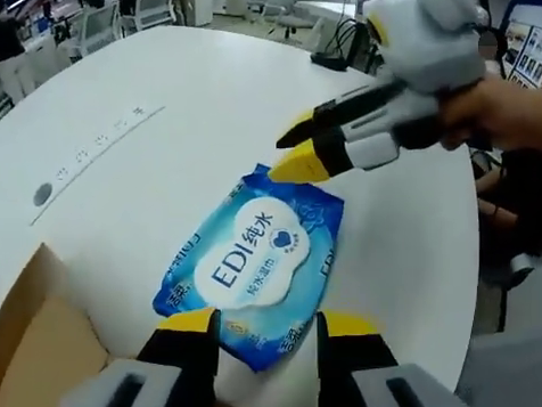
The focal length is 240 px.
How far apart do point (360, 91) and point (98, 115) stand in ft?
1.408

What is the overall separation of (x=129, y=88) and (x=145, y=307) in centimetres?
42.8

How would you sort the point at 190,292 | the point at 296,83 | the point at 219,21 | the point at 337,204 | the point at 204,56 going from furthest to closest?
the point at 219,21, the point at 204,56, the point at 296,83, the point at 337,204, the point at 190,292

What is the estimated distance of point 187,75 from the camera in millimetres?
427

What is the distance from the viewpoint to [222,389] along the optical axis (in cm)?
15.6

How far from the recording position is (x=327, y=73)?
1.647 ft

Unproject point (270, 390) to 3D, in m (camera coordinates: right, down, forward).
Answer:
(0.000, 0.160, 0.160)

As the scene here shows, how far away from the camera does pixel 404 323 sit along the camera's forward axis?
20.2 centimetres

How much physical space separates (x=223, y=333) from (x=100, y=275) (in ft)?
0.495

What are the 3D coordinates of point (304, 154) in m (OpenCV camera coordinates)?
(0.020, -0.029, 0.141)

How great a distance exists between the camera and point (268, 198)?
22.7 centimetres

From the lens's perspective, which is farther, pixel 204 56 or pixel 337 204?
pixel 204 56

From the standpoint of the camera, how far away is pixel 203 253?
19.0 cm

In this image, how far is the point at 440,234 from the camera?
27.2cm

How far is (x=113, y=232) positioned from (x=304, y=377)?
243mm

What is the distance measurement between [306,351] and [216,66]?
1.764 ft

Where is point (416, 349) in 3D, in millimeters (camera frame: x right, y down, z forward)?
(153, 155, 185)

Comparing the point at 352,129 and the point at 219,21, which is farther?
the point at 219,21

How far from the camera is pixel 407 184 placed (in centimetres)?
31.7

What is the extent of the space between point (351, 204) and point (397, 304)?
132 mm

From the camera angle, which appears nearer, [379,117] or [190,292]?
[379,117]

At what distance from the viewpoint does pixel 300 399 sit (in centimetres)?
15.6

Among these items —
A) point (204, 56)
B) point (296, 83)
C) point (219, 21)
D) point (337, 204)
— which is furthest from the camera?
point (219, 21)
